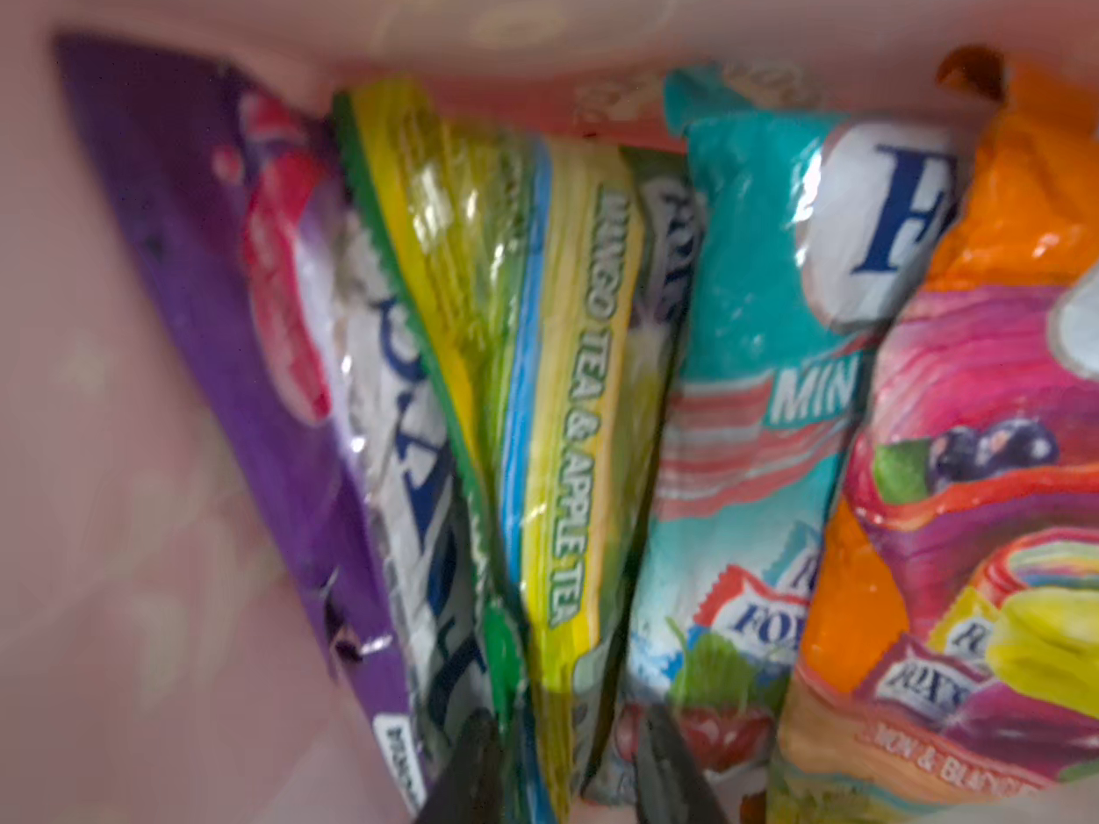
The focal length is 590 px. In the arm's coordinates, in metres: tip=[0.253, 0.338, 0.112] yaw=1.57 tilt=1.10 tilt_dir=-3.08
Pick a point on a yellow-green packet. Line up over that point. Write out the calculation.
Yellow-green packet: pixel (560, 426)
Where the gripper would land: (580, 749)
Offset right in the image ≈ 0.002 m
Offset up in the image ≈ 0.037 m
Image right, in the arm's axes = (cos(yaw), sin(yaw)) = (cos(1.57), sin(1.57)) = (0.001, 1.000)
Image up, in the arm's axes = (-sin(yaw), cos(yaw)) = (-1.000, 0.001)
Move = offset right × image right + offset up × image up = 0.002 × (0.001, 1.000) + 0.037 × (-1.000, 0.001) = (-0.037, 0.002) m
New position = tip + move = (0.253, 0.338) + (-0.037, 0.002) = (0.216, 0.340) m
Distance to move = √((-0.037)² + 0.002²) = 0.037 m
Already lined up (within 0.02 m)? 0.037 ≥ 0.02, so no
